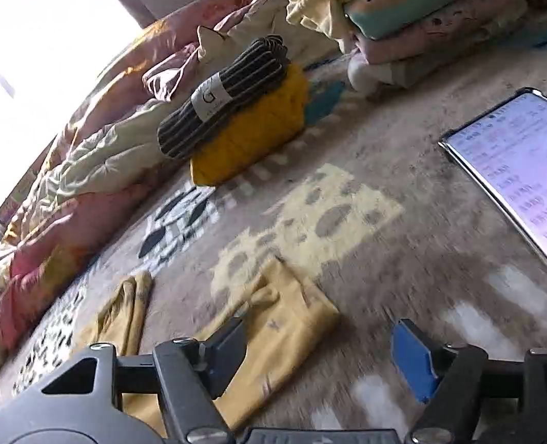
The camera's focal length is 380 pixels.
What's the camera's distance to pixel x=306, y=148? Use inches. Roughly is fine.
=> about 15 in
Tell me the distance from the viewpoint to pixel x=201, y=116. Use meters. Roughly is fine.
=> about 0.44 m
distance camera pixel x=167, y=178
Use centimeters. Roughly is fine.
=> about 82 cm
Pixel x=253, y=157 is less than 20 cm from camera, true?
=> no
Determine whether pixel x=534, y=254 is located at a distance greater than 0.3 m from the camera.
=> no
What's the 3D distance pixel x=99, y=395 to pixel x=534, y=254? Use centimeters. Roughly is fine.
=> about 16 cm
